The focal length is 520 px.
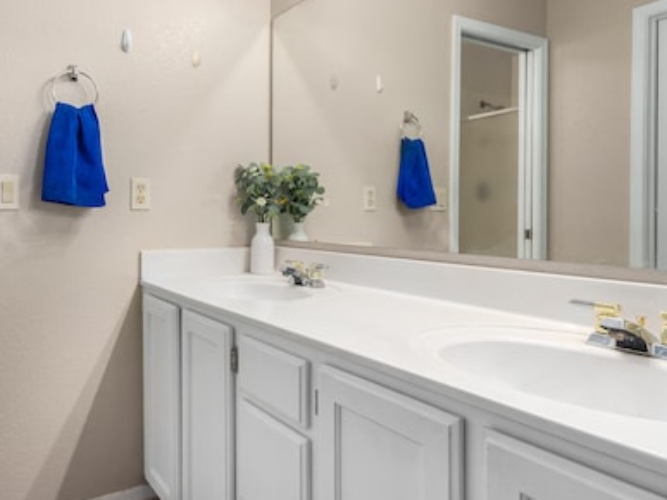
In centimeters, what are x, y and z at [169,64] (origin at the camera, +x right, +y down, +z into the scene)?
(-60, -68, 179)

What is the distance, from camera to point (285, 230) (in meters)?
2.10

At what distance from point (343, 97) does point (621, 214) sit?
38.8 inches

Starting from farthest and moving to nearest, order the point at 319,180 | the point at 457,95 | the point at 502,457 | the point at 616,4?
the point at 319,180
the point at 457,95
the point at 616,4
the point at 502,457

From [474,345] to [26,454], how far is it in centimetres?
143

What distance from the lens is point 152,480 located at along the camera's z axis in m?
1.74

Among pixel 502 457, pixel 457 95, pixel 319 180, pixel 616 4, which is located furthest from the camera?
pixel 319 180

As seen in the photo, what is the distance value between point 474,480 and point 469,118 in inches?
39.4

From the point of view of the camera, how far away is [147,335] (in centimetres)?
174

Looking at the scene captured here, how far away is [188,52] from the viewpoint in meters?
1.83

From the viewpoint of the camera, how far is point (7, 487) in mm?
1551

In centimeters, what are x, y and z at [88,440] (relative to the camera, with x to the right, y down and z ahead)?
(-85, 66, 171)

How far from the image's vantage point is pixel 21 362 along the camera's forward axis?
1.55m

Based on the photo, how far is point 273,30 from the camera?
2.07m

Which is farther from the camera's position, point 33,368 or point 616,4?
point 33,368

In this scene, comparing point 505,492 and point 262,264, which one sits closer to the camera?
point 505,492

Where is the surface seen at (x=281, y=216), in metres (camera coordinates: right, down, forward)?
(-0.22, -0.14, 2.09)

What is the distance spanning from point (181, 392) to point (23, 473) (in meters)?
0.63

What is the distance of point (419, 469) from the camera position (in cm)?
81

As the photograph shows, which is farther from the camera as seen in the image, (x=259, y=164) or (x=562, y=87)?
(x=259, y=164)

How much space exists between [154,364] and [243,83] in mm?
1126

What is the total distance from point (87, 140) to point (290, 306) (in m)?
0.86

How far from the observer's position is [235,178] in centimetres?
200
